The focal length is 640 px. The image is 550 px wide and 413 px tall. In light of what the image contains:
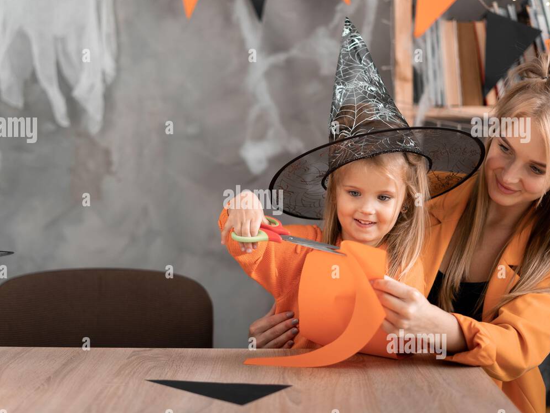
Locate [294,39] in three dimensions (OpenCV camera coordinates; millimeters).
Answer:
(74, -622, 2409)

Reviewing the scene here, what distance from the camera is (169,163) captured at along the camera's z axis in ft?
7.98

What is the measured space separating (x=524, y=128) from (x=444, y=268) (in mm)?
353

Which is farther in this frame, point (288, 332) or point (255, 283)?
point (255, 283)

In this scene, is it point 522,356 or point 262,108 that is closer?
point 522,356

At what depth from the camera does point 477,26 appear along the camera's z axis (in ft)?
7.38

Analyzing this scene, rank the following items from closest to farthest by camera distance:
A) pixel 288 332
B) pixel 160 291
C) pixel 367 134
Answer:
pixel 367 134
pixel 288 332
pixel 160 291

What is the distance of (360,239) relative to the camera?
126 centimetres

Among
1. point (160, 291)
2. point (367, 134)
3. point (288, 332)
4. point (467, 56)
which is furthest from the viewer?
point (467, 56)

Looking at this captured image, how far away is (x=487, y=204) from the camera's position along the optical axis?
1.49m

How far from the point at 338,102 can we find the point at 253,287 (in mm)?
1356

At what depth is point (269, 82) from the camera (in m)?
2.42

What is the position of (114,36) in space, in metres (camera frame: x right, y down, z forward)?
(-0.60, -0.63, 2.39)

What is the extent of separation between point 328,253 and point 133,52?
5.15 ft

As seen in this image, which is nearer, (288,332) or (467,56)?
(288,332)

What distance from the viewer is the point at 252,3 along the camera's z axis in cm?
239

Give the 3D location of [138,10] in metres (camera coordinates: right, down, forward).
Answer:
(-0.51, -0.73, 2.39)

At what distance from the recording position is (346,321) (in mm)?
1091

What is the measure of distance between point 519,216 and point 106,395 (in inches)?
40.9

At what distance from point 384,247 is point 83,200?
147 cm

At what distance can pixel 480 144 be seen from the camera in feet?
3.94

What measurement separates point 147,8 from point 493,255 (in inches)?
62.0

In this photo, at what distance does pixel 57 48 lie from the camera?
238 centimetres
